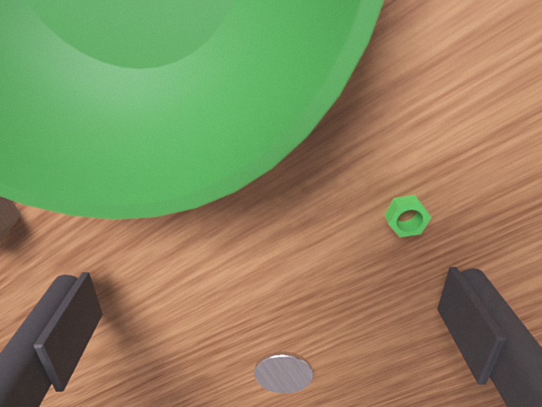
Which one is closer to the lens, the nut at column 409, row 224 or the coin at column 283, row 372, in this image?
The nut
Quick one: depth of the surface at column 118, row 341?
13.3 cm
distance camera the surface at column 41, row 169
7.2 cm
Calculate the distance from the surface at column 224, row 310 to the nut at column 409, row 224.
6.5 cm
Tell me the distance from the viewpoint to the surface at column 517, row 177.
9.6 cm
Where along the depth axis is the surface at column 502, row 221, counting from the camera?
10.3 cm
